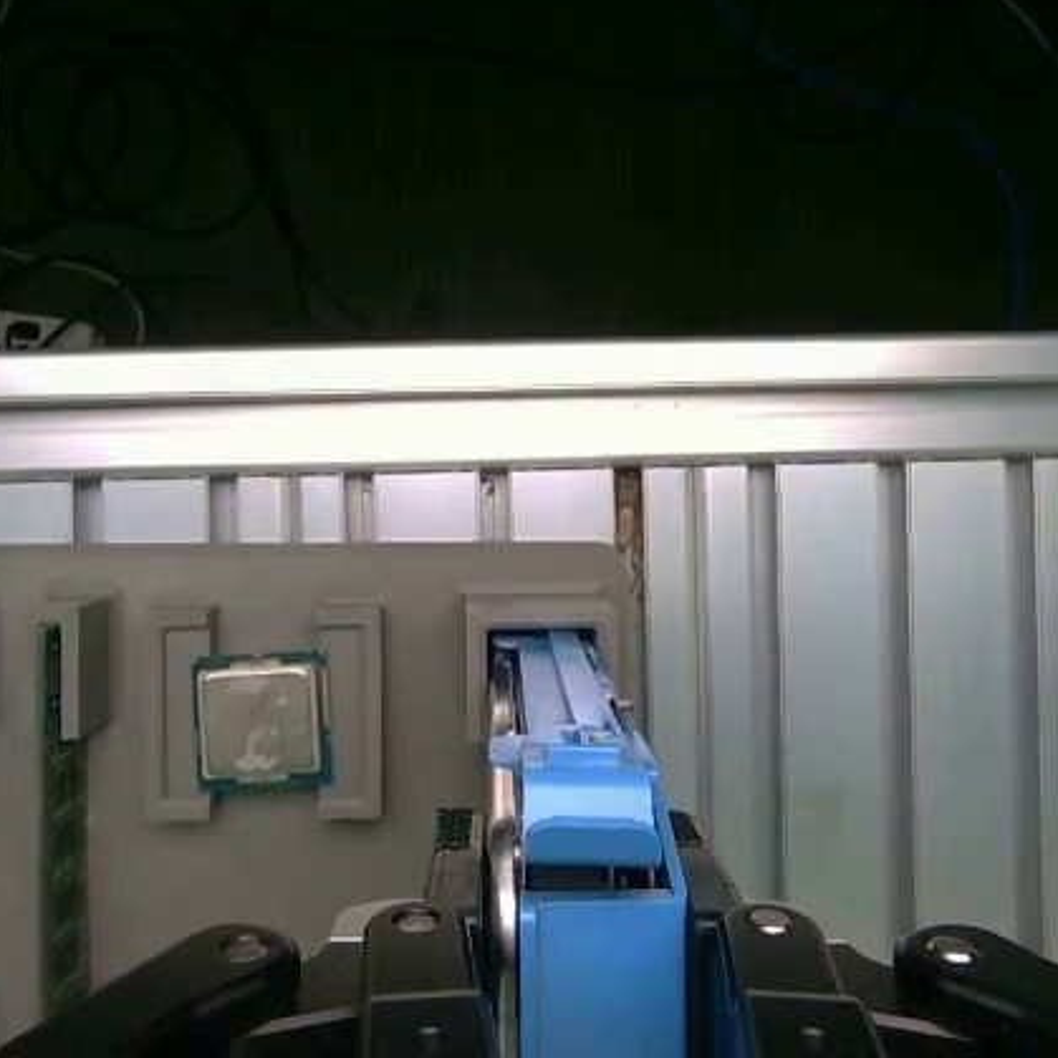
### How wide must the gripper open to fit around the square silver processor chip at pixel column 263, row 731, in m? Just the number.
0.034

